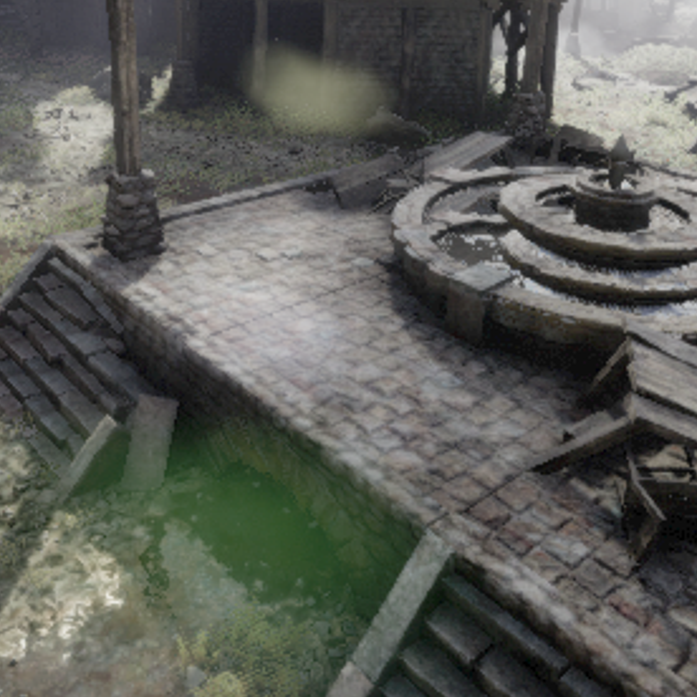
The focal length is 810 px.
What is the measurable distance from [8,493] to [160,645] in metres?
2.94

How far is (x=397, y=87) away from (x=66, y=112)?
35.0 ft

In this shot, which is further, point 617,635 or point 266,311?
point 266,311

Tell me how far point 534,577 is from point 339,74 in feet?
70.1

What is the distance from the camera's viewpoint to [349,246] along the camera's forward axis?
42.1 feet

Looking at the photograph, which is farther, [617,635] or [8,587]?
[8,587]

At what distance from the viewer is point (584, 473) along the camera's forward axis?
829 cm

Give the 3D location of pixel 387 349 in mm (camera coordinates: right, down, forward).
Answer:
(454, -60, 10103)

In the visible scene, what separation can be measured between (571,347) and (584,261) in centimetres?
189

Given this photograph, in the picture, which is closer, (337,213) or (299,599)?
(299,599)

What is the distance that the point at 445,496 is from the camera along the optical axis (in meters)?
7.89

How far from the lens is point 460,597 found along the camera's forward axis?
7086mm

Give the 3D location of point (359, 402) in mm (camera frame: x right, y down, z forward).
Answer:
(99, 515, 9090)

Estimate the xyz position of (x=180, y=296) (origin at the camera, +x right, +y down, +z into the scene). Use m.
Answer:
(-2.32, -0.76, 11.03)

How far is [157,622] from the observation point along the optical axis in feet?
27.6

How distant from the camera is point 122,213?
38.2ft

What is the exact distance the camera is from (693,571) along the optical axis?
729cm

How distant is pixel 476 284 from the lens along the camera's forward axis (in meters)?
9.93

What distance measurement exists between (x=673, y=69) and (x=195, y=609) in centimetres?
3910

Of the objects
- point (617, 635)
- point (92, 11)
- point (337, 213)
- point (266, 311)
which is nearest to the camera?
point (617, 635)

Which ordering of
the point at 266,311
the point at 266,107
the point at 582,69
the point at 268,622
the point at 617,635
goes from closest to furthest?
the point at 617,635
the point at 268,622
the point at 266,311
the point at 266,107
the point at 582,69

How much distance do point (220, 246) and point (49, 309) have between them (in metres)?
2.75

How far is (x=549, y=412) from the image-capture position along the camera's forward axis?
913 cm
